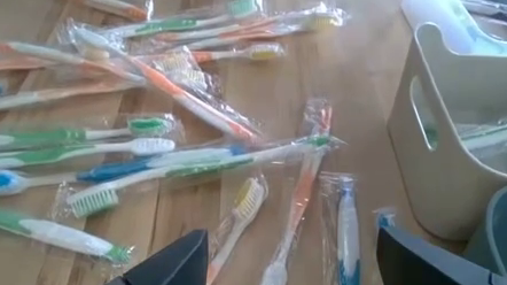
> Would shifting the gripper slightly leftward, as seen by the camera, bring it nearer to the blue toothbrush seen at <350, 269>?
no
> Which side of the beige bin seen at <484, 89> do I nudge, left or right, so it ends up closer to the middle of the image?
right
> From the camera's perspective, if the gripper moves sideways to knock the blue toothbrush seen at <350, 269> aside, is the gripper side closest to the blue toothbrush seen at <350, 269> its left or right?
right
> If the image were flipped top to bottom before planning, on which side, left or right, would the beige bin seen at <484, 89> appear?
right
